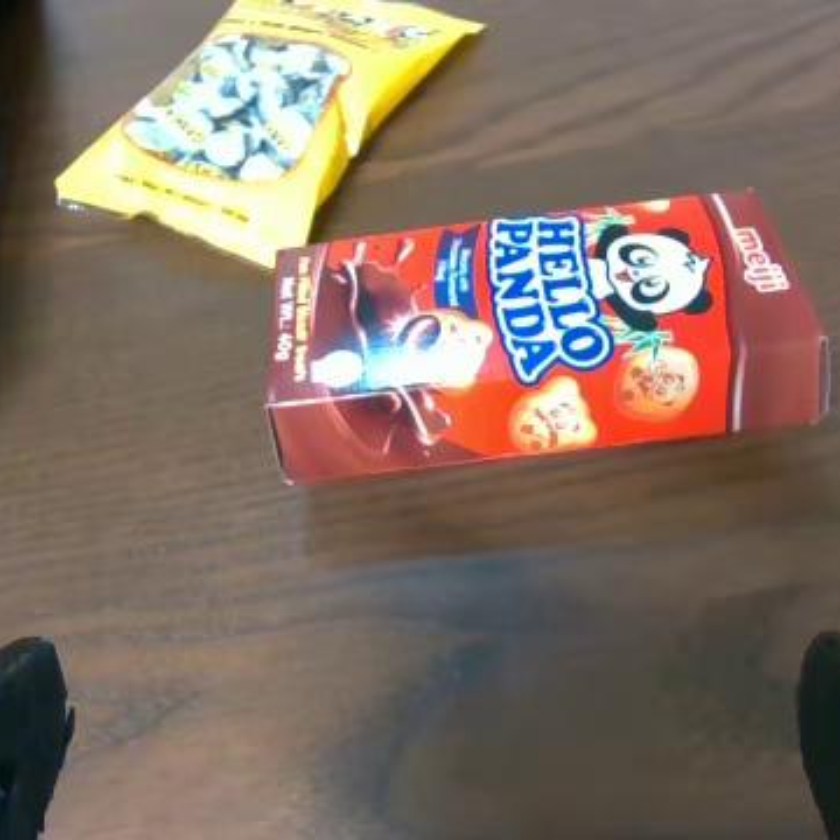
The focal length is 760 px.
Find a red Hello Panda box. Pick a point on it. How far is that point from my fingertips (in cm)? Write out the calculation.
Where the fingertips would meet: at (418, 695), depth ~ 9.5 cm
Red Hello Panda box: at (591, 327), depth ~ 19.1 cm
Ahead = object depth - fingertip depth = 19.1 - 9.5 = 9.6 cm
Right of the fingertips ~ 4.3 cm
Down from the fingertips ~ -5.7 cm
Straight-line distance = sqrt(ahead**2 + right**2 + down**2) = sqrt(9.6**2 + 4.3**2 + (-5.7)**2) = 12.0 cm
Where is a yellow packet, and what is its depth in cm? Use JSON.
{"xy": [222, 159], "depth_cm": 27.9}
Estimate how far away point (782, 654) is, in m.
0.183
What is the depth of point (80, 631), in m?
0.209
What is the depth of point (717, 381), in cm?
18.7
